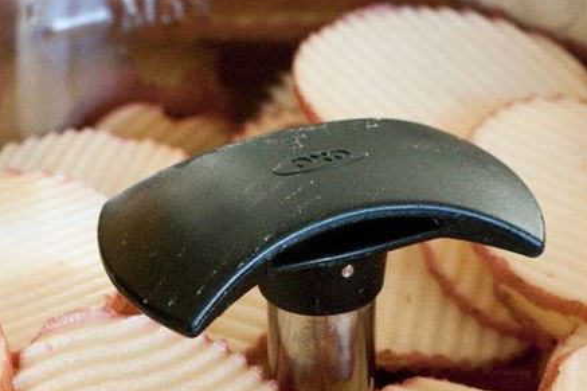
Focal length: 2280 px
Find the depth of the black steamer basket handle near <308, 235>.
About 44.7 centimeters.
